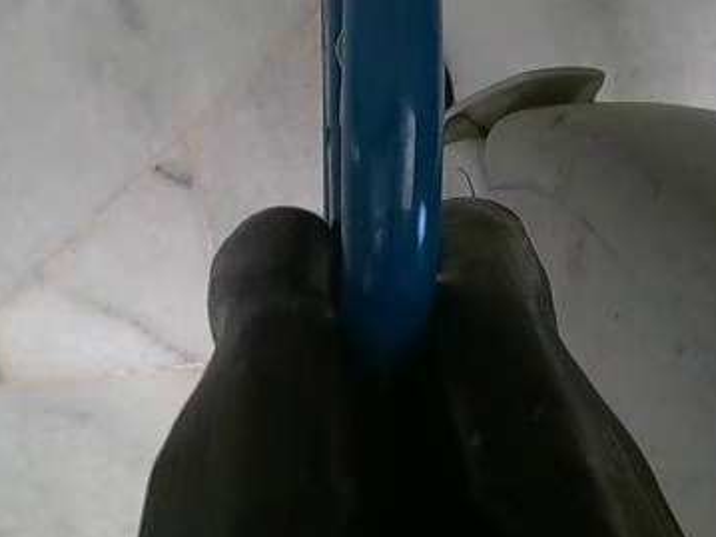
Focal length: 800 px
<question>closest to cam between the surface at (274, 184) and the surface at (409, 66)?
A) the surface at (274, 184)
B) the surface at (409, 66)</question>
<answer>B</answer>
<question>Pick the farther one: the surface at (56, 30) or the surface at (375, 0).
A) the surface at (375, 0)
B) the surface at (56, 30)</question>
<answer>B</answer>
<question>In this photo, does the surface at (565, 60) lie less than 90 cm from the point the shot was taken from?
A) Yes
B) No</question>
<answer>A</answer>
<question>At what distance from the camera does the surface at (74, 466) appear?
A) 112 cm
B) 68 cm</question>
<answer>B</answer>
<question>How far back from the lens is the surface at (80, 112)?
A) 15 cm
B) 8 cm
C) 60 cm
D) 30 cm</question>
<answer>C</answer>
<question>what's the real distance the surface at (56, 30) to the surface at (80, 112)
A) 2 cm
B) 6 cm
C) 3 cm
D) 1 cm</question>
<answer>B</answer>
